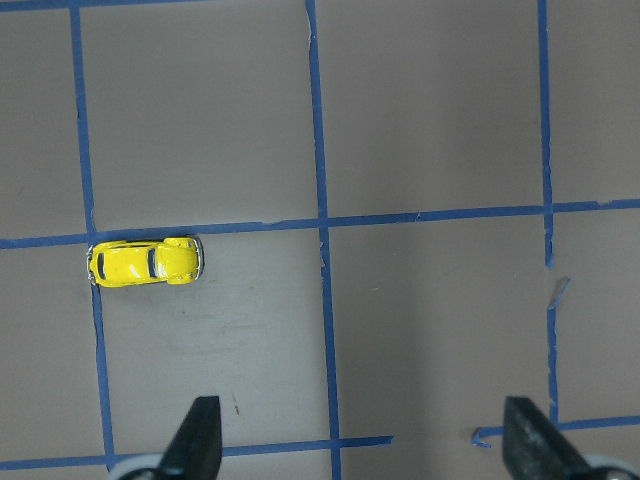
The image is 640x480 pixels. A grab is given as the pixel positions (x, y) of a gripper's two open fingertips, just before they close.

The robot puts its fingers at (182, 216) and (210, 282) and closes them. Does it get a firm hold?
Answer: No

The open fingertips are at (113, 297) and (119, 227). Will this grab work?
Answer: Yes

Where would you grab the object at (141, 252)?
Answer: [[141, 232], [146, 292]]

